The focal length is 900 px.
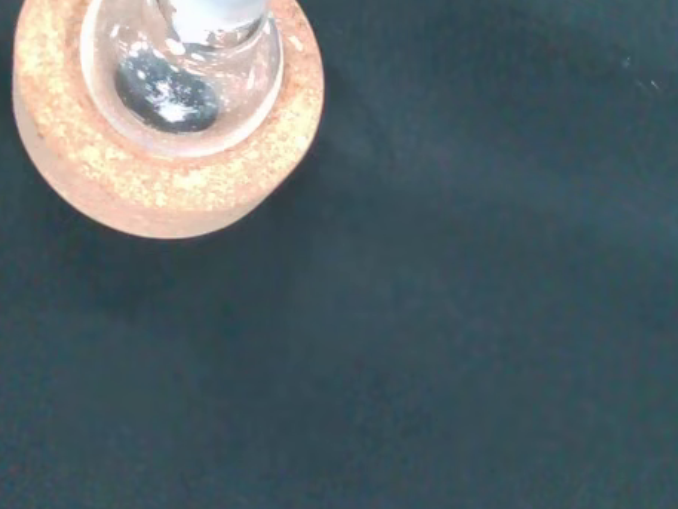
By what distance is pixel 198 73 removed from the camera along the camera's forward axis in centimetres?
22.0

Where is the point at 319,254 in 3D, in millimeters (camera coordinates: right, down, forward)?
(-6, 0, 267)

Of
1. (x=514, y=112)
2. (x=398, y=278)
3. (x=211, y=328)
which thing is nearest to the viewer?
(x=211, y=328)

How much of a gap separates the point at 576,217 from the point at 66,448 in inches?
6.89

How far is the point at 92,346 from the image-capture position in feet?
0.78

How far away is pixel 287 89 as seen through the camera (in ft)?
0.80

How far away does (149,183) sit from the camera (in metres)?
0.23

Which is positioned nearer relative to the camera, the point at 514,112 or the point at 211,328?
the point at 211,328

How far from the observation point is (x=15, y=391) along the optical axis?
9.07 inches

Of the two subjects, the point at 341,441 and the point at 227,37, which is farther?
the point at 341,441

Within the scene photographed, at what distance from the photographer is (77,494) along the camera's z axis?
0.23 metres

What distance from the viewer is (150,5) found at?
20.9 centimetres

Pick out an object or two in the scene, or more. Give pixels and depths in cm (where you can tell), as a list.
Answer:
- flask (172,85): 22.2 cm
- cork ring (128,174)

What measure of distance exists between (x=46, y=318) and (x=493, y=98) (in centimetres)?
15.7

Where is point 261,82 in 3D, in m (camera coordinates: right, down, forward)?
(-0.020, -0.044, 0.233)

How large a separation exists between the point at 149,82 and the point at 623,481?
0.621 feet

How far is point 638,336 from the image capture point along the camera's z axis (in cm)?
30.1

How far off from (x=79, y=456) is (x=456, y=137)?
0.15 m
